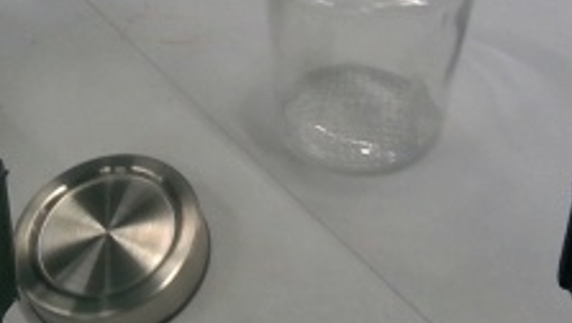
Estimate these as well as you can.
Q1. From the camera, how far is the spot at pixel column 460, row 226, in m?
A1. Estimated at 0.216 meters.

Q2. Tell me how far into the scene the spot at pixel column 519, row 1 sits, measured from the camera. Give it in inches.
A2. 12.3 inches from the camera.

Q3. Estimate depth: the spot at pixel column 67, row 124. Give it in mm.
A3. 265 millimeters, roughly.

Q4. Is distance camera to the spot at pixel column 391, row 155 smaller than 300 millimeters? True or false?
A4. true

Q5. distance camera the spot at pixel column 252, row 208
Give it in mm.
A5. Somewhere near 227 millimeters.

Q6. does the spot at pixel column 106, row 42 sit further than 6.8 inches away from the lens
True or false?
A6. true

